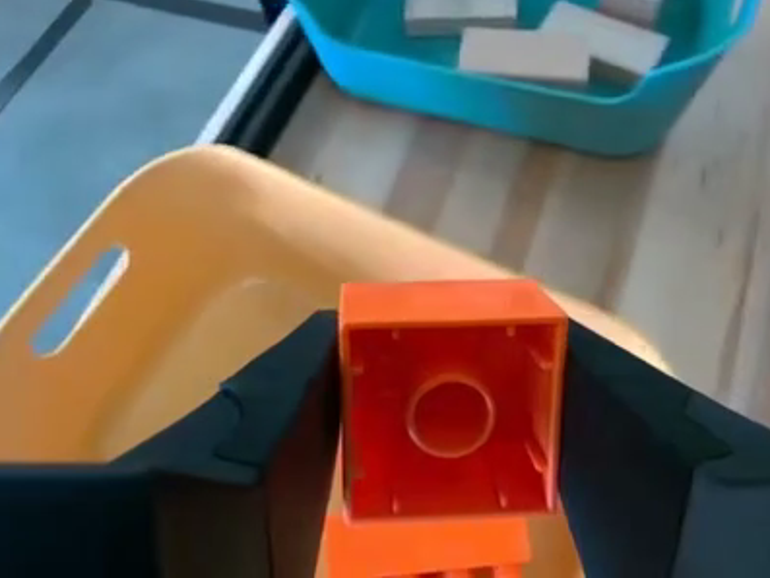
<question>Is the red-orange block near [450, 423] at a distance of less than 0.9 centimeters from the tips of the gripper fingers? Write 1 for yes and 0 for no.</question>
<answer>0</answer>
